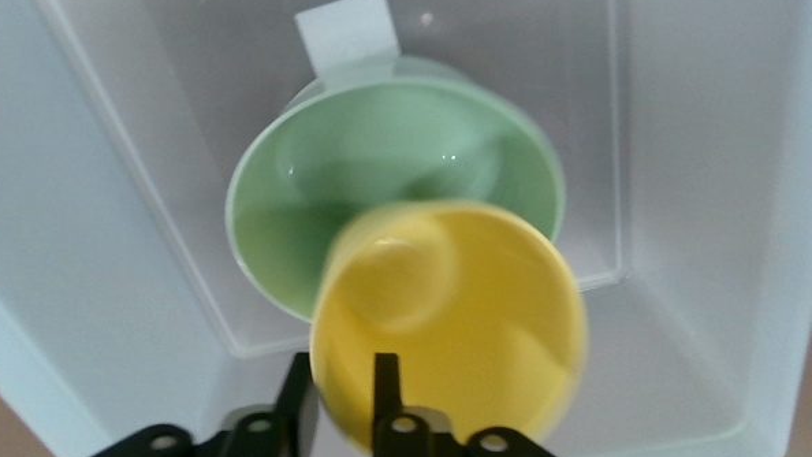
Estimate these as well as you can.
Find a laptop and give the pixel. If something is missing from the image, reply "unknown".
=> unknown
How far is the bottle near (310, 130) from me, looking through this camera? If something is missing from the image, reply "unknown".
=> unknown
